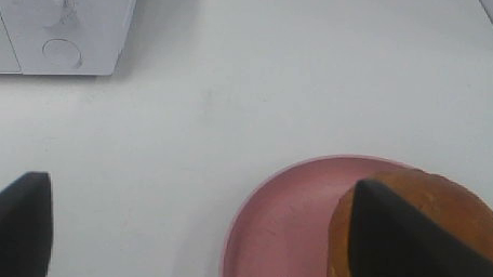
If you had to nudge the burger at column 450, row 207 into the gripper's reach, which direction, left or right, in the camera frame would you nudge it? Format: JSON
Answer:
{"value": "left"}
If the burger at column 450, row 207 swapped spots with whatever lies at the centre of the frame, would the centre item head left or right? Format: JSON
Answer:
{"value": "right"}
